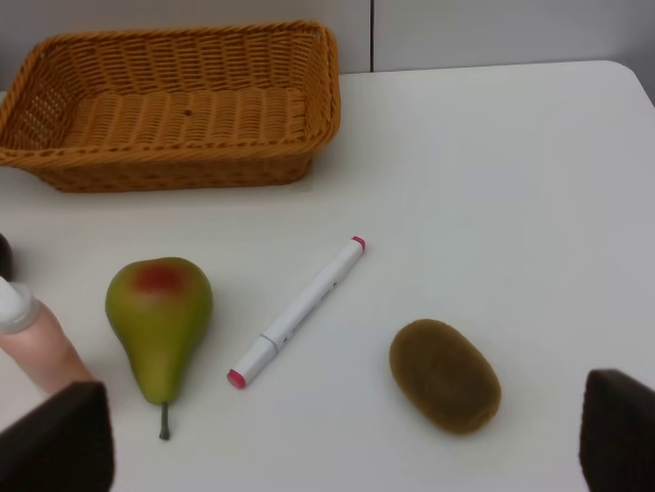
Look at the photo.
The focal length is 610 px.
the marker at column 297, row 311 forward separation from fingertips along the approach axis: 297 mm
the marker at column 297, row 311 side-to-side offset from the jaws: Left by 25 mm
